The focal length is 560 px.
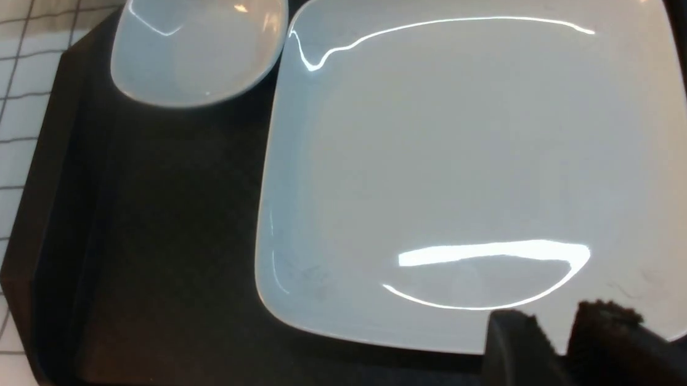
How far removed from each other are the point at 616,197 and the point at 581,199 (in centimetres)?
1.8

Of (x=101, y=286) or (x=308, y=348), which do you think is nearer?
(x=308, y=348)

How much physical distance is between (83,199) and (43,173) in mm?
29

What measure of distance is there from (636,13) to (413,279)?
21.5 cm

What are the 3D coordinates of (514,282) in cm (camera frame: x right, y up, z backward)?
(9.6, -5.0, -31.3)

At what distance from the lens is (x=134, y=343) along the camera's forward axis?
0.344 metres

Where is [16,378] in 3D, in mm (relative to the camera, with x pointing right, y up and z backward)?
(-204, -116, -348)

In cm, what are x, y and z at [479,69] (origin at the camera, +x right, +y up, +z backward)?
(8.9, 8.1, -36.9)

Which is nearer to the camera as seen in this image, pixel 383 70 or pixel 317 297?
pixel 317 297

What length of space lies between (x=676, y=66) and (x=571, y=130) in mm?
67

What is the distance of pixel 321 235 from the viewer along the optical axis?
1.138ft

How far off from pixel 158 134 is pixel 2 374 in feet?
0.605

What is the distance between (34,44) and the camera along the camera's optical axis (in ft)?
1.526

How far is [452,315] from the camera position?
312mm

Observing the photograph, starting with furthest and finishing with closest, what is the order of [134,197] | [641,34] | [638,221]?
[134,197]
[641,34]
[638,221]

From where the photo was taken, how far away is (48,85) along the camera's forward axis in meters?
0.443

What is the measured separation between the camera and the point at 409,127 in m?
0.364

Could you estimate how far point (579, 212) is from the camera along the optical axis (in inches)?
12.66

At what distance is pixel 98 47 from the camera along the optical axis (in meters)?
0.414

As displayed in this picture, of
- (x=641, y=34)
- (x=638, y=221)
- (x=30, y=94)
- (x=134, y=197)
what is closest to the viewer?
(x=638, y=221)

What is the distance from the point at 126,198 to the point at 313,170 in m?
0.134

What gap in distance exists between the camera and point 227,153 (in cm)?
38.6

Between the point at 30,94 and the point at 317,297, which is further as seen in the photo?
the point at 30,94
